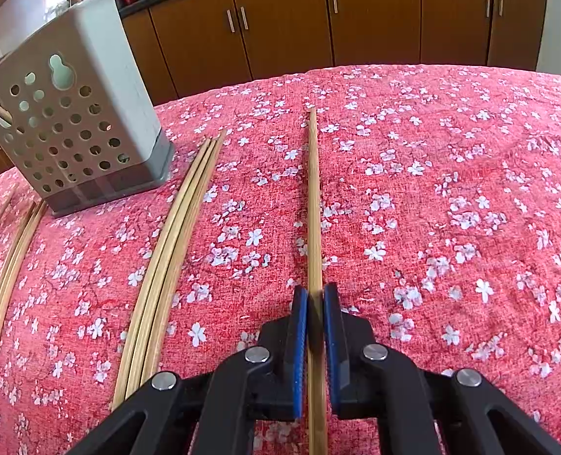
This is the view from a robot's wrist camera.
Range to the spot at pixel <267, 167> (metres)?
0.194 metres.
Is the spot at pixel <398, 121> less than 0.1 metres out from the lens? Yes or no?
No.
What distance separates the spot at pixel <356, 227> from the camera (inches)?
5.9 inches.
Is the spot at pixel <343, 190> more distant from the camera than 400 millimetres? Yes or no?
No.
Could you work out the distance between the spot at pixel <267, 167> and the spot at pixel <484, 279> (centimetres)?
14.3 centimetres.
